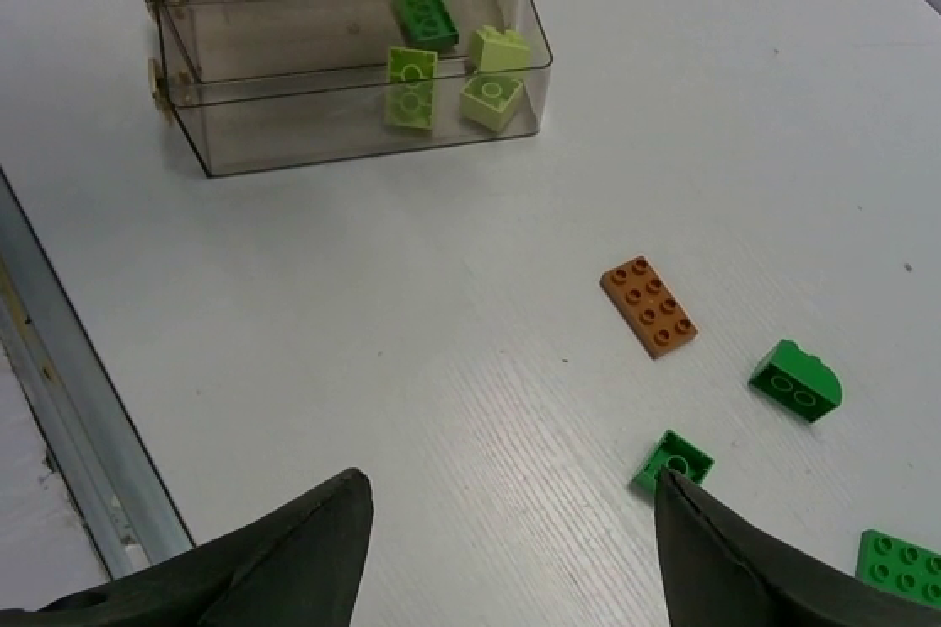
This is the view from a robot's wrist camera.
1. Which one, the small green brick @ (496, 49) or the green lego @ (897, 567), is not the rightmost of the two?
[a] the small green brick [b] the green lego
a
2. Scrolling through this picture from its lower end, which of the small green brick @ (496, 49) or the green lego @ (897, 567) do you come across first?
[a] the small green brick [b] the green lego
b
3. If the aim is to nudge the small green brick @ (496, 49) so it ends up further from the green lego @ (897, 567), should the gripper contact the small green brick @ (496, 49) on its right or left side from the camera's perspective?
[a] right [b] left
a
